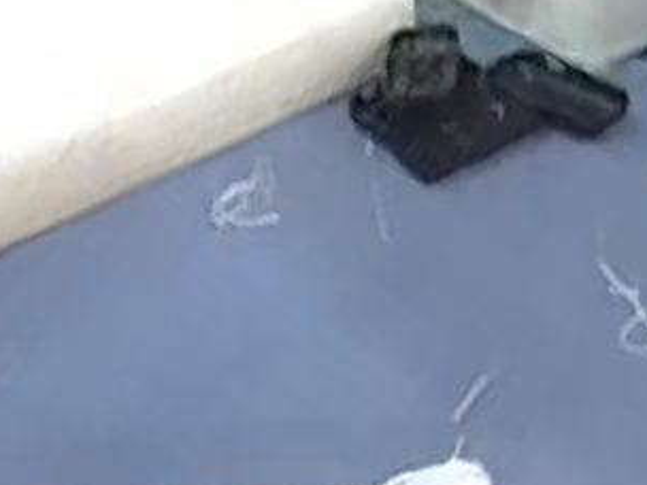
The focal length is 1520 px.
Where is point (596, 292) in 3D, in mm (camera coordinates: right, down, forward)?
(177, 32, 977)

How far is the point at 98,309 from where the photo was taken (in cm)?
96.7

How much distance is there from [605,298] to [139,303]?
0.975ft

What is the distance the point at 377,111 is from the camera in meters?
1.106

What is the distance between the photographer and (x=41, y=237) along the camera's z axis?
40.70 inches

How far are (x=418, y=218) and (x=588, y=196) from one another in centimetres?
12.0

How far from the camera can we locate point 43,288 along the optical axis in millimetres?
994

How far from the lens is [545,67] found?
1139mm

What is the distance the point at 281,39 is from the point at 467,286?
263mm

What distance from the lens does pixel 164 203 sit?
1064 millimetres

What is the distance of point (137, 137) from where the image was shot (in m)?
1.053

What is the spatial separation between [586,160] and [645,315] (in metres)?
0.154

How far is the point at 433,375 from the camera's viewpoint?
36.05 inches

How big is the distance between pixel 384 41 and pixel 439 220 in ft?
0.604

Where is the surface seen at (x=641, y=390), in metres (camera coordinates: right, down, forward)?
(0.190, 0.088, 0.901)

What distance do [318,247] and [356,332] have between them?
0.096m

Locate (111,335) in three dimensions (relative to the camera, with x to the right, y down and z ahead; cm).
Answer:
(-13.0, 5.7, 94.9)

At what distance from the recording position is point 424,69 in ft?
3.686
